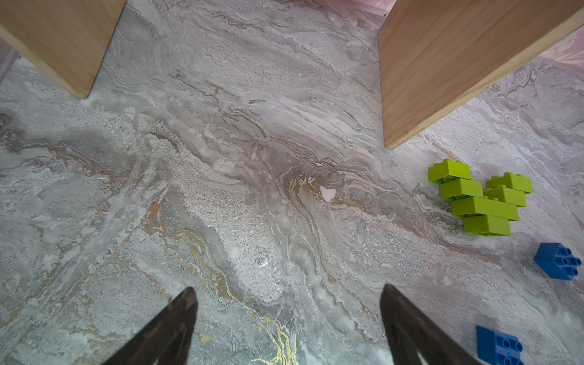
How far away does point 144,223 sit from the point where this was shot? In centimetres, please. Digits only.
21.2
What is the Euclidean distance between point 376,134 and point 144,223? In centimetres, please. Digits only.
30.4
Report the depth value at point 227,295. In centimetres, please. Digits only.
20.8
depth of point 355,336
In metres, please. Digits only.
0.219
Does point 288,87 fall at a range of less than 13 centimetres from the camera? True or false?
False
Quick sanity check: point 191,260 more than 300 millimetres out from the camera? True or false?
False
